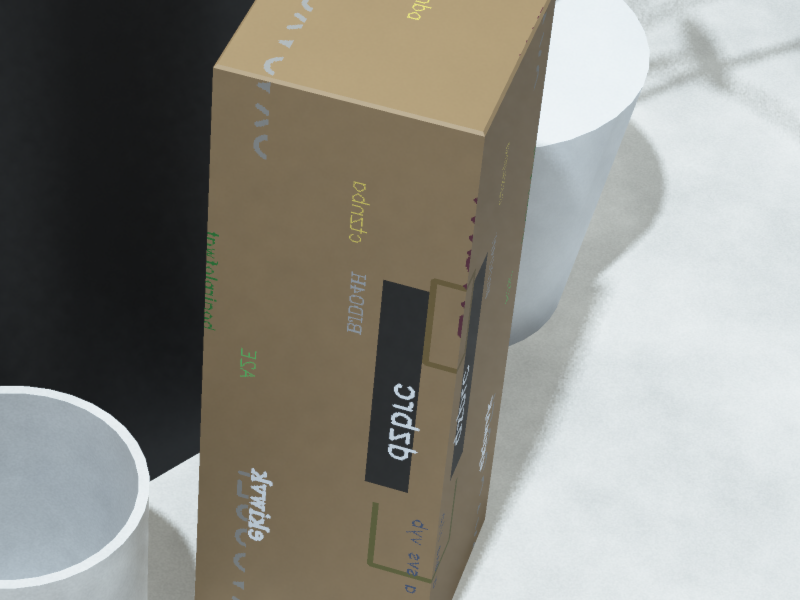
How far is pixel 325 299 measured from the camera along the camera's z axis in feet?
2.403

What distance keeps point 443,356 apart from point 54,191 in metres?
0.120

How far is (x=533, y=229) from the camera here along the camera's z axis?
0.883 meters

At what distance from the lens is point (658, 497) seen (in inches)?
34.79

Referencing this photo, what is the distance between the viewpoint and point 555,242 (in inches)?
35.31

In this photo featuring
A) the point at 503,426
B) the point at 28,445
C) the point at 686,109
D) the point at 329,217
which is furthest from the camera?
the point at 686,109

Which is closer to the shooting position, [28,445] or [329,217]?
[329,217]

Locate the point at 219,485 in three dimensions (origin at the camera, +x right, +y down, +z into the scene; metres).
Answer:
(-0.052, 0.054, 0.792)

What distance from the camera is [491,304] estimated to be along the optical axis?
30.08 inches

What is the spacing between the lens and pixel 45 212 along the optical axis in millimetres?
762

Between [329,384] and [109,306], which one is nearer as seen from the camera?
[329,384]

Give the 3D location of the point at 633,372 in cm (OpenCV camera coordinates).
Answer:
(7.9, 2.5, 92.7)

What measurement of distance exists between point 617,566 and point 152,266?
0.177 m

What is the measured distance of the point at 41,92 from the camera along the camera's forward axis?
0.733 meters

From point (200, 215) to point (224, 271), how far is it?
0.079m

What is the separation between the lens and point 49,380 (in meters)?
0.805

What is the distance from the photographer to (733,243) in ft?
3.220

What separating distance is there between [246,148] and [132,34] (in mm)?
61

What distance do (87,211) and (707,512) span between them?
235mm

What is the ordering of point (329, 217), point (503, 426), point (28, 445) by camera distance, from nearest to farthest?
point (329, 217) → point (28, 445) → point (503, 426)

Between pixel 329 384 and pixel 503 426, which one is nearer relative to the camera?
pixel 329 384

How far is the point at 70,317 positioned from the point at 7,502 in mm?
59

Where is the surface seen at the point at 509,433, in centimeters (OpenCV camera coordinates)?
(3.6, 4.4, 90.1)
